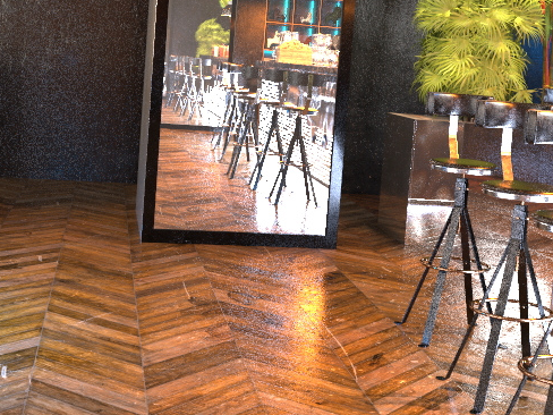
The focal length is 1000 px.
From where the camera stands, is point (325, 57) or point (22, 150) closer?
point (325, 57)

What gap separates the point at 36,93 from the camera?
8813 millimetres

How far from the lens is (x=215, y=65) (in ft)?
20.7

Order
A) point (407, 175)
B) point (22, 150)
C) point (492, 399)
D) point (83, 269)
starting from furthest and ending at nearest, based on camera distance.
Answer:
point (22, 150) → point (407, 175) → point (83, 269) → point (492, 399)

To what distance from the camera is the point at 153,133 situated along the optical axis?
6277 mm

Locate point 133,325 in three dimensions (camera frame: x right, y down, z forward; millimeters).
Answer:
(-621, 512, 4475)

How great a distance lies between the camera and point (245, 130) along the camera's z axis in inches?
252

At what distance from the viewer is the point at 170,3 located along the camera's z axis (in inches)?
244

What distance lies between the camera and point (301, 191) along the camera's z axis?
21.4 feet

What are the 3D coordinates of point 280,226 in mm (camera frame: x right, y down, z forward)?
(28, 118, 6530)

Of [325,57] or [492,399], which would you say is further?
[325,57]

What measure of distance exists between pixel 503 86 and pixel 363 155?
2.73 metres

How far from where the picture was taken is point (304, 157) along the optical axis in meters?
6.49

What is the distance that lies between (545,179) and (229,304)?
3026 mm

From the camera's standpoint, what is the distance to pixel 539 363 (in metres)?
4.30

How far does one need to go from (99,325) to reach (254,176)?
222 cm

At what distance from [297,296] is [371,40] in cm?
454

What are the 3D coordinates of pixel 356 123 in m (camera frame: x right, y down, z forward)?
(0.75, -0.79, 9.32)

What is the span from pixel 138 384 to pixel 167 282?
5.36 feet

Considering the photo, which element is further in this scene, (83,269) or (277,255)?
(277,255)

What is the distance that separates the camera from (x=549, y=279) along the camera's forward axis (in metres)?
6.08

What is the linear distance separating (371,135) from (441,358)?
17.2 feet

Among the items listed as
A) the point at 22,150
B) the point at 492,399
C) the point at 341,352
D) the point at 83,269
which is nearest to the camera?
the point at 492,399
